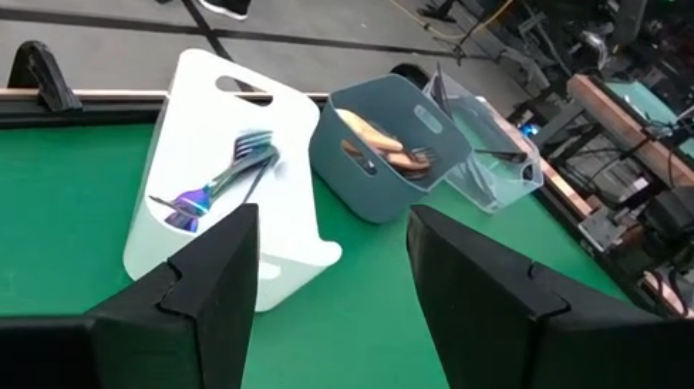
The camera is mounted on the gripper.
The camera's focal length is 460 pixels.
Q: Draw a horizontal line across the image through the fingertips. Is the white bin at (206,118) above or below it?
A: Above
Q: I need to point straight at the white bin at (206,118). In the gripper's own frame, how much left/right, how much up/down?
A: Left by 88 mm and down by 64 mm
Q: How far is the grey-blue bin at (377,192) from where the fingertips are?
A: About 353 mm
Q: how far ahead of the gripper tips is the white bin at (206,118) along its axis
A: About 301 mm
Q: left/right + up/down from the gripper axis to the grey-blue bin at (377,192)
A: Right by 73 mm and down by 143 mm
